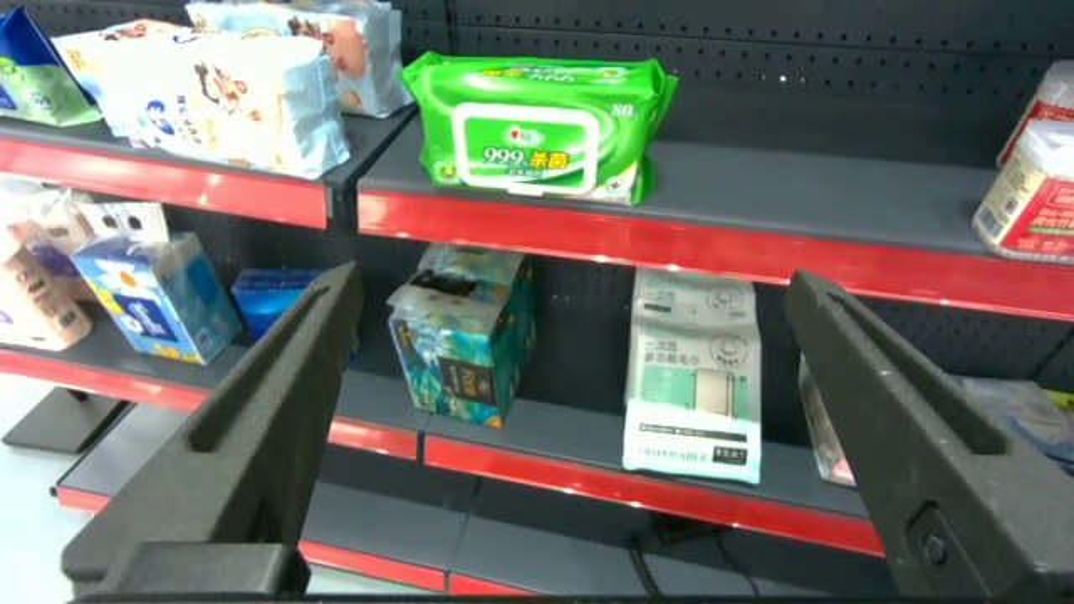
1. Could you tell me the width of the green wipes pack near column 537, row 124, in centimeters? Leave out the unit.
10.5
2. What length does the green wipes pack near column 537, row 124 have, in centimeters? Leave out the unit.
18.1
